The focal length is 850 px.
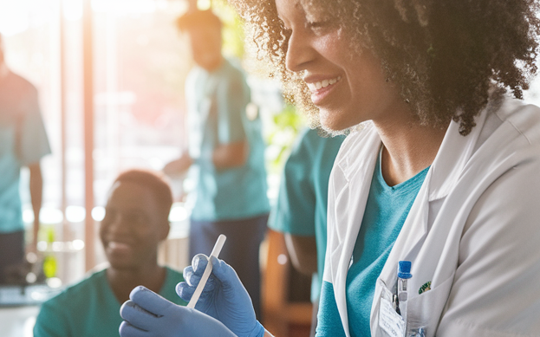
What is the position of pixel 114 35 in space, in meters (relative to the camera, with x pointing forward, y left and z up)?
(6.57, 1.20, 1.03)

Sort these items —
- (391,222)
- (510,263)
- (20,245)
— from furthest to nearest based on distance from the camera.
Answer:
(20,245) > (391,222) > (510,263)

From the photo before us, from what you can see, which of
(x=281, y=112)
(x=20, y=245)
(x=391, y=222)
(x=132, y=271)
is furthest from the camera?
(x=281, y=112)

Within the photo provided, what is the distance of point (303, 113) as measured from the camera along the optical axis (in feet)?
5.42

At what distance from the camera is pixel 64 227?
637cm

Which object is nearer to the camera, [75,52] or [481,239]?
[481,239]

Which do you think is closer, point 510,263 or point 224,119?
point 510,263

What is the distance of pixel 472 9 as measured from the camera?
4.02 feet

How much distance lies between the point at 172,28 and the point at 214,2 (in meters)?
0.70

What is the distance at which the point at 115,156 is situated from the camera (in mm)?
6569

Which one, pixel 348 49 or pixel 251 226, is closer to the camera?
pixel 348 49

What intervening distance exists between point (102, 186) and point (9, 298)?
292 cm

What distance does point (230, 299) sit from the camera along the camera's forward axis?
1.39 metres

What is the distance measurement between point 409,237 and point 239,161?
3284 mm

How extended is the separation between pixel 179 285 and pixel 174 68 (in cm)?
558

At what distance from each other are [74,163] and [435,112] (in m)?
5.46

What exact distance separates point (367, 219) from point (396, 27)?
36 centimetres

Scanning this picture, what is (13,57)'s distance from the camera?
20.8 ft

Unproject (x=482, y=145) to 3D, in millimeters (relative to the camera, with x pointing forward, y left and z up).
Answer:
(1218, -294, 32)

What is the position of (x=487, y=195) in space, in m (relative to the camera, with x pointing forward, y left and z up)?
(1.16, -0.29, -0.04)

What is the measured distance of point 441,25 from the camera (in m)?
1.24

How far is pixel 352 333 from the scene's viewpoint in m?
1.44

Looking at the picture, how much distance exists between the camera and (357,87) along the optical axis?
127 cm
